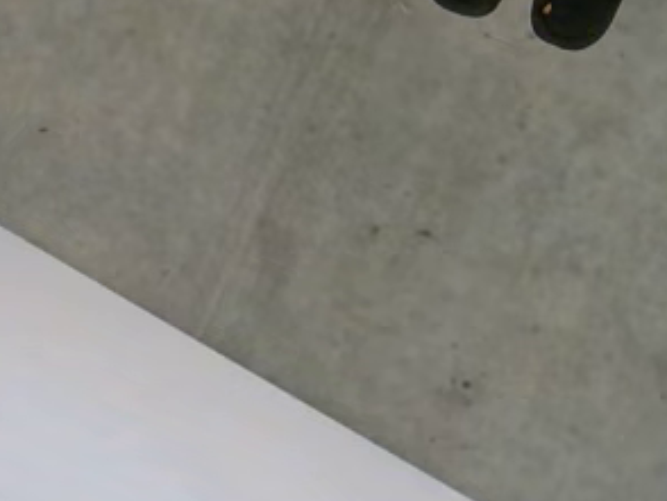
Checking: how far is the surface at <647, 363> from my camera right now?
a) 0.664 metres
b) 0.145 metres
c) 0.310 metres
a
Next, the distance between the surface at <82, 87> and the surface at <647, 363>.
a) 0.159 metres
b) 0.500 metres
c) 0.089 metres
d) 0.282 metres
b
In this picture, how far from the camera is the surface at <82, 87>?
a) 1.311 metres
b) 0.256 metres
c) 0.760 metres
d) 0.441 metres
c
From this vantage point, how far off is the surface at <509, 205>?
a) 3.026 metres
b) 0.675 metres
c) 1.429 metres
b
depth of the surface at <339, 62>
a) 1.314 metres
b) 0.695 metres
b
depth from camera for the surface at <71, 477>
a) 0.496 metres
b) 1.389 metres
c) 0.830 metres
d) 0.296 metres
a
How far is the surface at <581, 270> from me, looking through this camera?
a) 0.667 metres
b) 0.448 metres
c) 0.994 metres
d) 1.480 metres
a
